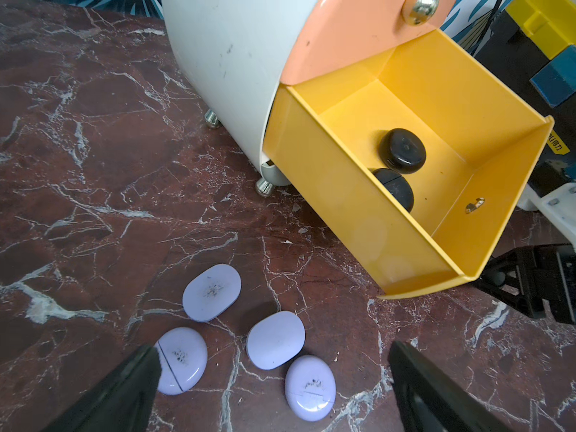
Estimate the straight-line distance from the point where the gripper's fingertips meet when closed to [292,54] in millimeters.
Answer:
149

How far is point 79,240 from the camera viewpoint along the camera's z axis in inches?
9.51

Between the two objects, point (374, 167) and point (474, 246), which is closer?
point (474, 246)

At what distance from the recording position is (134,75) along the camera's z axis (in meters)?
0.351

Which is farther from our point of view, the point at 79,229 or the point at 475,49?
the point at 475,49

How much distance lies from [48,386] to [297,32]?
315 millimetres

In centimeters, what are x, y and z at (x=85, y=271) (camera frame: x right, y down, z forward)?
(-20.4, 5.3, 23.2)

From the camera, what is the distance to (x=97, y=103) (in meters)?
0.314

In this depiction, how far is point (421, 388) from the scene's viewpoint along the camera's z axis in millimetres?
78

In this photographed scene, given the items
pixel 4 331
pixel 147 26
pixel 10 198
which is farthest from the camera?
pixel 147 26

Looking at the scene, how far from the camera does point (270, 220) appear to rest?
312mm

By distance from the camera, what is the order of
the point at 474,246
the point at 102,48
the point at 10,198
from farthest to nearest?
1. the point at 102,48
2. the point at 10,198
3. the point at 474,246

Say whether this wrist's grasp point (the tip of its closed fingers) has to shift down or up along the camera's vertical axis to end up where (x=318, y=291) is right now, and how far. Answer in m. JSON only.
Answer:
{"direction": "down", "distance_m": 0.033}

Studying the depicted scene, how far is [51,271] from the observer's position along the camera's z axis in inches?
8.82

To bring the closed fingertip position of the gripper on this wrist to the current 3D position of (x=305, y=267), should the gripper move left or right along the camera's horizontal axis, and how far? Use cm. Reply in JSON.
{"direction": "right", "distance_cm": 2.7}

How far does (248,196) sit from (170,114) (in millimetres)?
165

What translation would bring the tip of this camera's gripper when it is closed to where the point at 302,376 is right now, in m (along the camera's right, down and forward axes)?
(0.019, 0.092, 0.135)

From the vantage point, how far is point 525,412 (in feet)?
0.978

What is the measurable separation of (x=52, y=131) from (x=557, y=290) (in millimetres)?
564

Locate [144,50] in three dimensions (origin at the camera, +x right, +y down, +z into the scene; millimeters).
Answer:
(-233, -251, 377)

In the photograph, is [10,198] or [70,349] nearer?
[70,349]

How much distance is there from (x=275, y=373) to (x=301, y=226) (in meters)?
0.158

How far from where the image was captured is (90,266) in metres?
0.235

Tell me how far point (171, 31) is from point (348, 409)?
375 mm

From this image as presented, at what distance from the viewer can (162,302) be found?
0.788ft

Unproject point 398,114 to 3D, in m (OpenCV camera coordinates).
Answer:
(0.136, -0.118, 0.308)

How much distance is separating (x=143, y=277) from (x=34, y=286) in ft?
0.307
